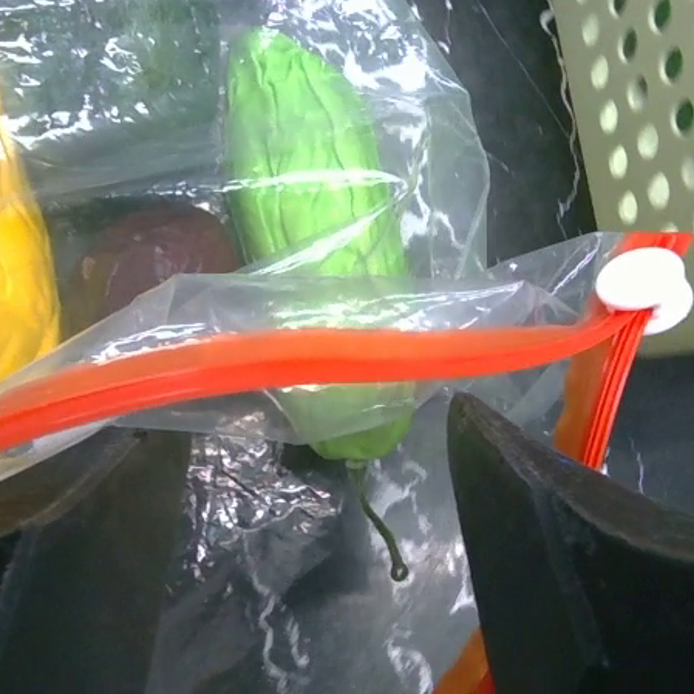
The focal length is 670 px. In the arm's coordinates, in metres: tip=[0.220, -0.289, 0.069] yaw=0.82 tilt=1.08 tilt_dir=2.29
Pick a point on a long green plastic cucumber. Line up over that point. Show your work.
Long green plastic cucumber: at (312, 198)
Spot straight below the gripper: (315, 409)
Gap right in the picture: about 0.002 m
Gap up in the picture: about 0.057 m
Picture right, in the arm's axes = (cos(yaw), sin(yaw)) = (cos(0.82), sin(0.82)) = (0.682, 0.731)
Picture up, in the arm's axes = (-sin(yaw), cos(yaw)) = (-0.731, 0.682)
Move = gap right * picture right + gap up * picture up = 0.002 * (0.682, 0.731) + 0.057 * (-0.731, 0.682) = (-0.040, 0.040) m
Goal = tip + move = (0.220, -0.289) + (-0.040, 0.040) = (0.180, -0.249) m
Length of the move = sqrt((-0.040)^2 + 0.040^2) = 0.057 m
Lined up before moving (within 0.02 m)? 0.057 >= 0.02, so no
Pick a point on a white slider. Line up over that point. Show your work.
White slider: at (640, 283)
Spot straight below the gripper: (315, 409)
Gap right in the picture: about 0.055 m
Gap up in the picture: about 0.021 m
Picture right, in the arm's axes = (cos(yaw), sin(yaw)) = (cos(0.82), sin(0.82)) = (0.682, 0.731)
Picture up, in the arm's axes = (-sin(yaw), cos(yaw)) = (-0.731, 0.682)
Move = gap right * picture right + gap up * picture up = 0.055 * (0.682, 0.731) + 0.021 * (-0.731, 0.682) = (0.022, 0.055) m
Goal = tip + move = (0.220, -0.289) + (0.022, 0.055) = (0.242, -0.234) m
Length of the move = sqrt(0.022^2 + 0.055^2) = 0.059 m
Lined up before moving (within 0.02 m)? 0.059 >= 0.02, so no
